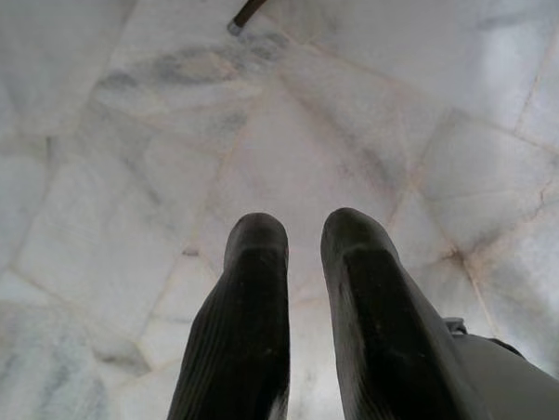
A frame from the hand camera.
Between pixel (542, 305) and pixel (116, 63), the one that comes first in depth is pixel (542, 305).
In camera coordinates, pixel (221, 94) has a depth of 65 centimeters.
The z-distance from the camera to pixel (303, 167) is 62 centimeters.
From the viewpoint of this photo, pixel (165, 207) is 66 centimeters away.
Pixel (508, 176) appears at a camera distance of 58 centimeters.
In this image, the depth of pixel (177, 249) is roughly 65 centimeters.
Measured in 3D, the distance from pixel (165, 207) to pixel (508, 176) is 56 centimeters.
